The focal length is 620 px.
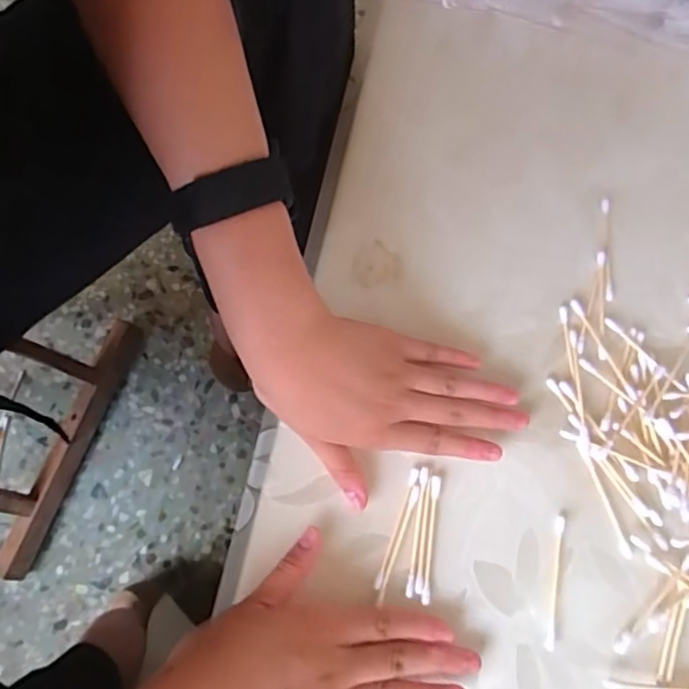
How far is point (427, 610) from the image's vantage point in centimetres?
35.7

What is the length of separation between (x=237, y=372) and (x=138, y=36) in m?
0.46

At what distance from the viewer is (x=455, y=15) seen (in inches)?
16.63

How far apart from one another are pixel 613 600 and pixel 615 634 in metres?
0.02

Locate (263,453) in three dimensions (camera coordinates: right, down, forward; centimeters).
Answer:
(-4.8, 6.2, 36.9)

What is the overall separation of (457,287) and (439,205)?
2.18 inches

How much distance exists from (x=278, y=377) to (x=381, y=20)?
26.6cm

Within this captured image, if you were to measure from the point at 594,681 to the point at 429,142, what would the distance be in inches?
12.91

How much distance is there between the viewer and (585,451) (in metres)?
0.38

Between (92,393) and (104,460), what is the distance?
0.267 ft

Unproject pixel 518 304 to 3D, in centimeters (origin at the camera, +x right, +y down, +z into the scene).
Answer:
(10.9, -2.7, 39.5)

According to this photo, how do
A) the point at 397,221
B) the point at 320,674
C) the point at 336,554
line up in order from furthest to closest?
1. the point at 397,221
2. the point at 336,554
3. the point at 320,674

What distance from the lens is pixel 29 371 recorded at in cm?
75.7

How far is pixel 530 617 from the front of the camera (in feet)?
1.19

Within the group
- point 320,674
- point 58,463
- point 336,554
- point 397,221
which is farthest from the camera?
point 58,463

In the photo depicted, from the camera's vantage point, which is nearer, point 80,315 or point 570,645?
point 570,645

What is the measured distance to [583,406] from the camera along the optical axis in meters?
0.38

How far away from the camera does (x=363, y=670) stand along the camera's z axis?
334mm

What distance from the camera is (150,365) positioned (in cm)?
77.3

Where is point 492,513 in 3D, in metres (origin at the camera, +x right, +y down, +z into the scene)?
(0.084, 0.095, 0.371)

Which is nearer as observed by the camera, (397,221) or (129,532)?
(397,221)

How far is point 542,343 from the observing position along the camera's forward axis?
1.284 feet
